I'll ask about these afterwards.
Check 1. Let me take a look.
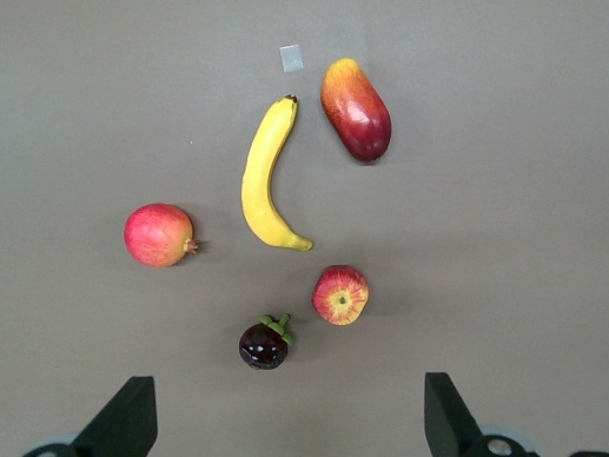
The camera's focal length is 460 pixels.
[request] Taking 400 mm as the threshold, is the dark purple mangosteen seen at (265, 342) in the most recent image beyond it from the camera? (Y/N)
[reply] Y
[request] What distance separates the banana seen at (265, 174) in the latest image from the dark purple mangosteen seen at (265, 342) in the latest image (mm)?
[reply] 204 mm
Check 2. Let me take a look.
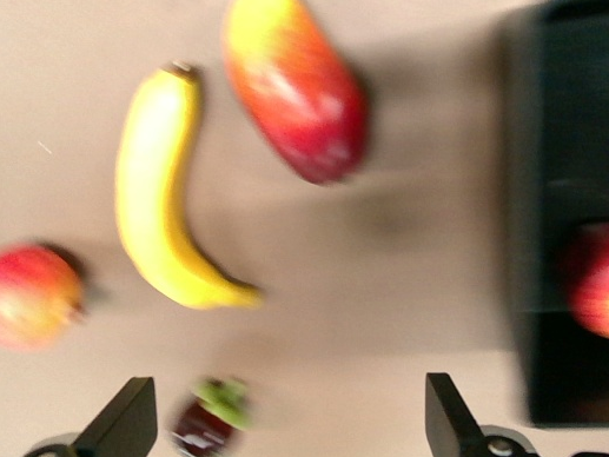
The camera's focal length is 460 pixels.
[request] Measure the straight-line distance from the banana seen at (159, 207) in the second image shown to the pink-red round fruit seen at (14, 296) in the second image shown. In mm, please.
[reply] 130 mm
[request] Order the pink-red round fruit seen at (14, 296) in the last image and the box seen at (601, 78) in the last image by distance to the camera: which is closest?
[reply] The box
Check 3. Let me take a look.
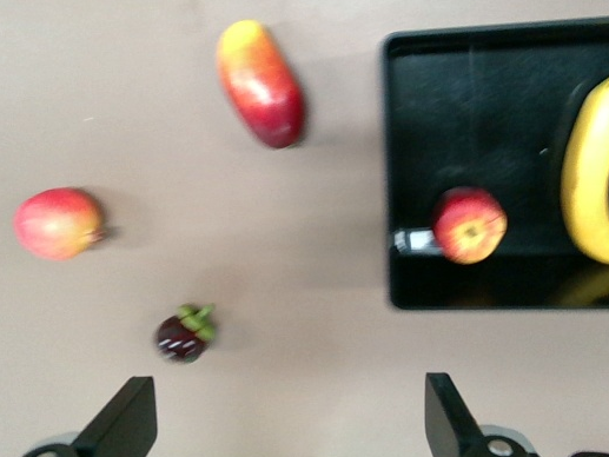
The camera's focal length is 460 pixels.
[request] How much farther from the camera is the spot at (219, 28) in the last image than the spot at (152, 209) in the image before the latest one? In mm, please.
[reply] 123 mm
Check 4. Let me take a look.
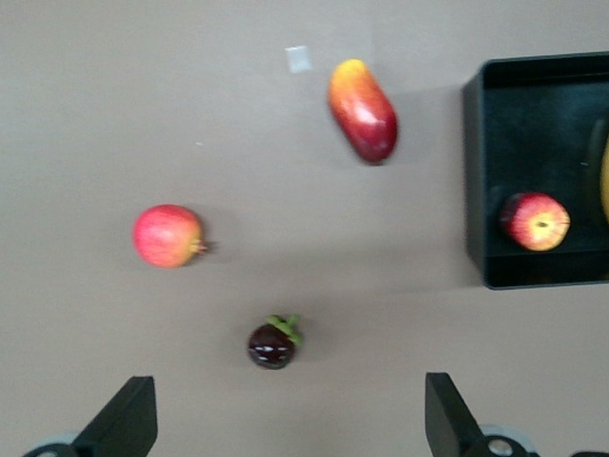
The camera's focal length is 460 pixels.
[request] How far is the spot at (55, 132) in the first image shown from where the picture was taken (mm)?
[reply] 580 mm
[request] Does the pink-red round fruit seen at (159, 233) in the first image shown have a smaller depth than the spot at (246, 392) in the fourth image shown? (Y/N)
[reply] Y
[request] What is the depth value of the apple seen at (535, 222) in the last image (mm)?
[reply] 506 mm
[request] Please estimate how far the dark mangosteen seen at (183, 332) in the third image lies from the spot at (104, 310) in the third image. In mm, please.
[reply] 132 mm
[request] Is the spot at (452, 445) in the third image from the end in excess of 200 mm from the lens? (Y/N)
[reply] N
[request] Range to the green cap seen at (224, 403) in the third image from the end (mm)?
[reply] 412 mm
